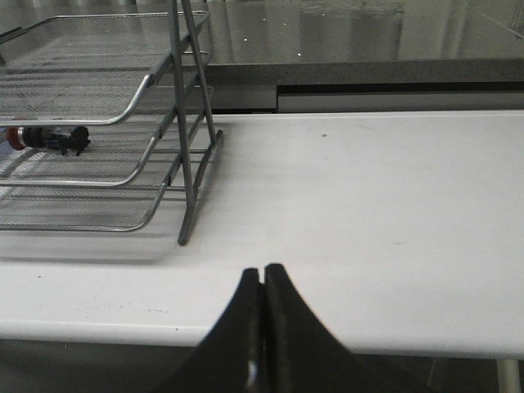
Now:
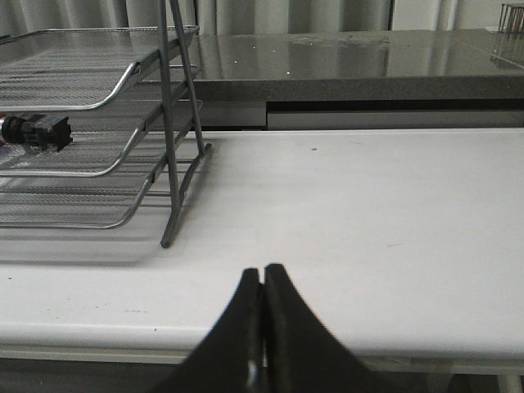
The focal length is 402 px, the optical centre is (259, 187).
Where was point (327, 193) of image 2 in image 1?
[337, 186]
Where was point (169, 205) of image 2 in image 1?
[185, 200]
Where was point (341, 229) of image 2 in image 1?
[349, 226]
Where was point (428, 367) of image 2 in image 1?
[426, 364]
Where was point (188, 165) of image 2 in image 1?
[201, 156]
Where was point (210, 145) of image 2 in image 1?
[221, 132]
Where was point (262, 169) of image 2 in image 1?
[273, 158]
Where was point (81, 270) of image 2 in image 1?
[105, 268]
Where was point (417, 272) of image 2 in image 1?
[420, 272]
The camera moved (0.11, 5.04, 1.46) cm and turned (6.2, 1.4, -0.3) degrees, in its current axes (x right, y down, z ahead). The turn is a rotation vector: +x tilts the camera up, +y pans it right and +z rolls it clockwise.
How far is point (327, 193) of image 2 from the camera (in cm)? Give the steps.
Match in image 1: (337, 186)
Lens distortion: small
Without the rotation = (337, 186) rotated by (-6.2, -1.4, 0.3) degrees = (327, 230)
Disparity in y = 230 - 193 = 37 px
Pixels from centre = 230 - 187 = 43 px
Depth = (focal length × move down - pixels from centre × move ahead) / disparity = (402 × 5.04 - 43 × 1.46) / 37 = (2026.08 - 62.78) / 37 = 1963.3 / 37 = 53.1 cm
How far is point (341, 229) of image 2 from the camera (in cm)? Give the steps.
Match in image 1: (349, 226)
Lens distortion: small
Without the rotation = (349, 226) rotated by (-6.2, -1.4, 0.3) degrees = (340, 271)
Disparity in y = 271 - 229 = 42 px
Pixels from centre = 271 - 187 = 84 px
Depth = (focal length × move down - pixels from centre × move ahead) / disparity = (402 × 5.04 - 84 × 1.46) / 42 = (2026.08 - 122.64) / 42 = 1903.44 / 42 = 45.3 cm
